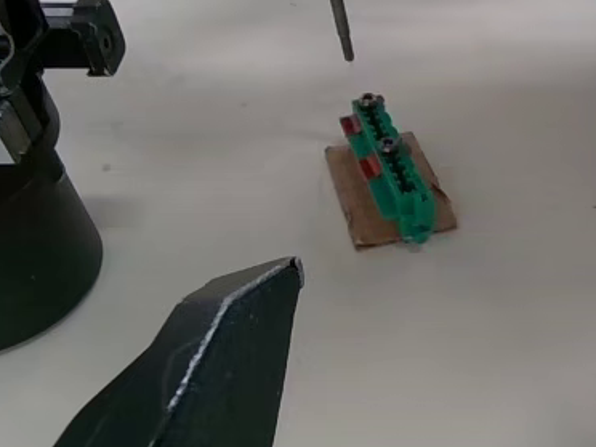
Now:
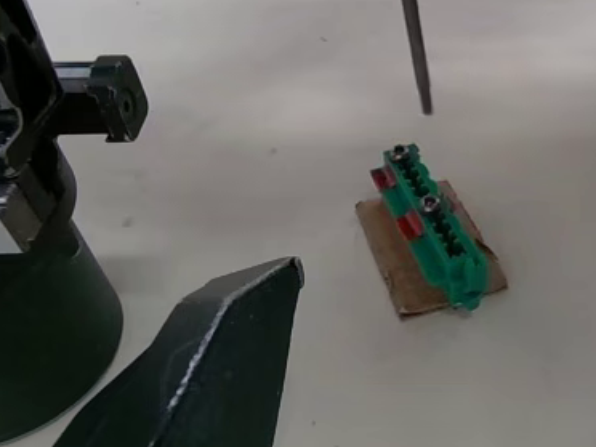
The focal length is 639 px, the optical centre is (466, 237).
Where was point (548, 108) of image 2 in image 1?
[504, 68]
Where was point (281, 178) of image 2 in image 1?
[251, 128]
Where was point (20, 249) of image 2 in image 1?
[12, 159]
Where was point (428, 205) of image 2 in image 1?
[386, 147]
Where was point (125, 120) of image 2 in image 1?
[105, 56]
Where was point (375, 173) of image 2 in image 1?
[344, 121]
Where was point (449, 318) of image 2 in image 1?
[400, 250]
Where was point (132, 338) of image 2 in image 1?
[111, 268]
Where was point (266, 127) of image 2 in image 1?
[238, 82]
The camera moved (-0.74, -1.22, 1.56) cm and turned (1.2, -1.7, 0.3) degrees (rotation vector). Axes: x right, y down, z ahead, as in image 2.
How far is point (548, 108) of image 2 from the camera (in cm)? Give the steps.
Match in image 1: (504, 68)
Lens distortion: small
With the camera's turn undone = (504, 68) rotated by (-1.2, 1.7, -0.3) degrees = (522, 82)
Parallax in x = 522 − 548 = -26 px
Pixels from centre = 522 − 466 = 56 px
Depth = (focal length × move right − pixels from centre × move ahead) ÷ parallax = (639 × (-0.74) − 56 × 1.56) ÷ (-26) = (-472.86 − 87.36) ÷ (-26) = -560.22 ÷ (-26) = 21.5 cm
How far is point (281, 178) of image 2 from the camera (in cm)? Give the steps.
Match in image 1: (251, 128)
Lens distortion: small
With the camera's turn undone = (251, 128) rotated by (-1.2, 1.7, -0.3) degrees = (272, 144)
Parallax in y = 144 − 178 = -34 px
Pixels from centre = 144 − 237 = -93 px
Depth = (focal length × move down − pixels from centre × move ahead) ÷ parallax = (639 × (-1.22) − (-93) × 1.56) ÷ (-34) = (-779.58 − (-145.08)) ÷ (-34) = -634.5 ÷ (-34) = 18.7 cm
